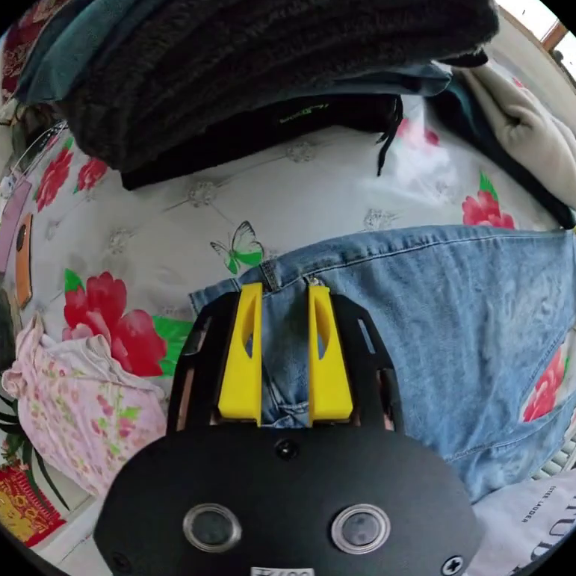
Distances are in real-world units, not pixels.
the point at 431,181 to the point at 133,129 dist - 30.6 centimetres
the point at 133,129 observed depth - 10.6 centimetres
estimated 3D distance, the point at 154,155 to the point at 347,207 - 19.9 centimetres
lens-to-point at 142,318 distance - 18.6 centimetres
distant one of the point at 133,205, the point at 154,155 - the point at 133,205
